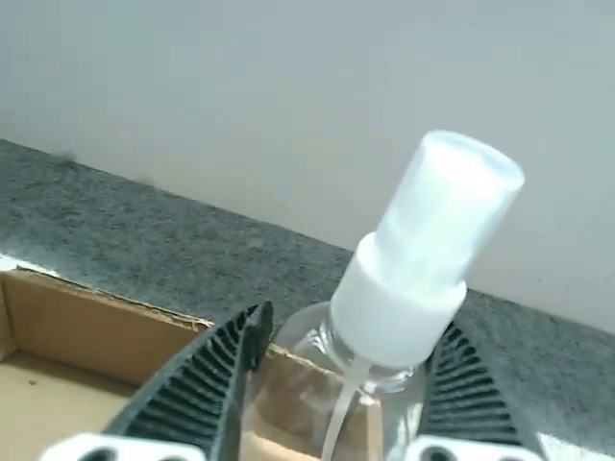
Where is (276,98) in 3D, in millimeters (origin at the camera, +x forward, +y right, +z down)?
(274, -27, -84)

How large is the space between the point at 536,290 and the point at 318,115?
0.191m

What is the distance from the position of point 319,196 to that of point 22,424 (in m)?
0.202

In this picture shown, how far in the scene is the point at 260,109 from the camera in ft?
0.915

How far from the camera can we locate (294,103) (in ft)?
0.896

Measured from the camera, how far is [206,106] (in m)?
0.285

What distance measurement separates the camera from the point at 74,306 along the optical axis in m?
0.166

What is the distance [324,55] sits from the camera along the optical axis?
0.257m

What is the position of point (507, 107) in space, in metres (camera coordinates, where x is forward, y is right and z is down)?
(0.251, 0.109, -0.071)

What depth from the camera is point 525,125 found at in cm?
25.3

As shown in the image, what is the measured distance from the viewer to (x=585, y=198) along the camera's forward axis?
26.6cm

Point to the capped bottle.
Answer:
(317,361)

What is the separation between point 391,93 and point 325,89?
4.0 centimetres

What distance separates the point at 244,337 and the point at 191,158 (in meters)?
0.224

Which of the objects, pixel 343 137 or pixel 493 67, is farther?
pixel 343 137

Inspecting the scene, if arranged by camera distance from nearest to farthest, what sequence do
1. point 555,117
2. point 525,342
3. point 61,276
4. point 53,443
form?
point 53,443, point 61,276, point 555,117, point 525,342

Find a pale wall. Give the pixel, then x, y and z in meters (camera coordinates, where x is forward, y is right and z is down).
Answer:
[192,95], at (0.283, -0.082, -0.088)

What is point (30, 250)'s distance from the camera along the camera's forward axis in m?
0.234

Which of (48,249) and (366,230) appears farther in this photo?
(366,230)
